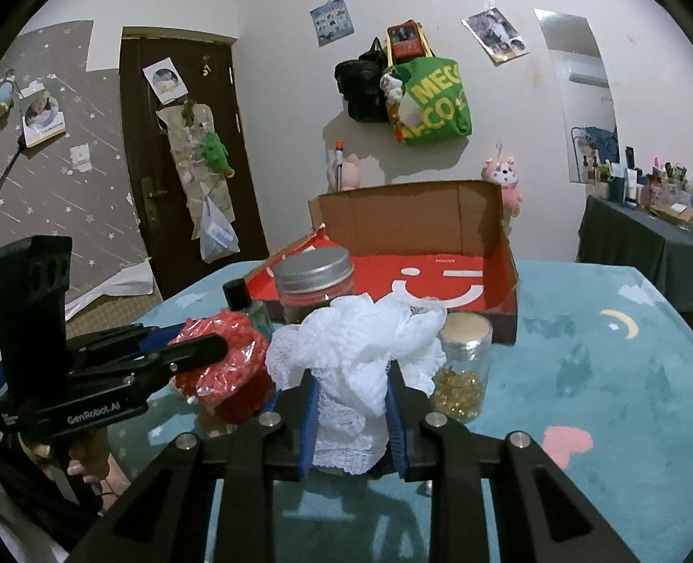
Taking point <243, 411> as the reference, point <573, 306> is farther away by 9.3cm.
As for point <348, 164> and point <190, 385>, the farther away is point <348, 164>.
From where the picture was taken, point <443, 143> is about 110.4cm away.
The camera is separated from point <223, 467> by 5.8cm.
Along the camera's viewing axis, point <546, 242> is 105.5cm out.
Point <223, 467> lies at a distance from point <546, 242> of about 140.2cm.
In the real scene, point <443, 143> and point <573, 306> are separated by 105.8cm, point to point.
